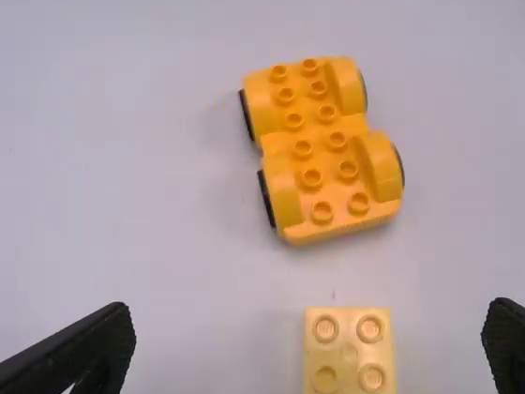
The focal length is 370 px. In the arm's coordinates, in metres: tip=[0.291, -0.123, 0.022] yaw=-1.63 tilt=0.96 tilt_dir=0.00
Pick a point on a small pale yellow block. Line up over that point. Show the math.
Small pale yellow block: at (350, 358)
Where the gripper would land: (319, 340)
Offset right in the image ≈ 0.010 m
Offset up in the image ≈ -0.006 m
Image right, in the arm's axes = (cos(yaw), sin(yaw)) = (cos(-1.63), sin(-1.63)) = (-0.059, -0.998)
Image up, in the arm's axes = (-sin(yaw), cos(yaw)) = (0.998, -0.059)
Move = offset right × image right + offset up × image up = 0.010 × (-0.059, -0.998) + (-0.006) × (0.998, -0.059) = (-0.007, -0.010) m
New position = tip + move = (0.291, -0.123) + (-0.007, -0.010) = (0.284, -0.133) m
Length of the move = √((-0.007)² + (-0.010)²) = 0.012 m
Lined up already (within 0.02 m)? 0.012 < 0.02, so yes
